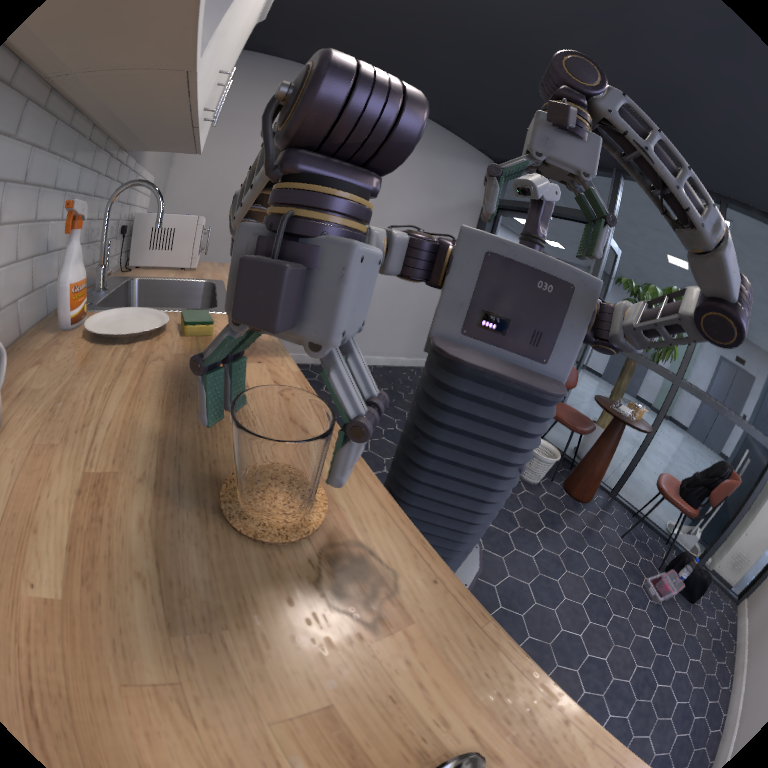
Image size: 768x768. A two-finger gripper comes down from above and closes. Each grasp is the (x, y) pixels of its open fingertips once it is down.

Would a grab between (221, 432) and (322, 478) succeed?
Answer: Yes

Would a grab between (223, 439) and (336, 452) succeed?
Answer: Yes

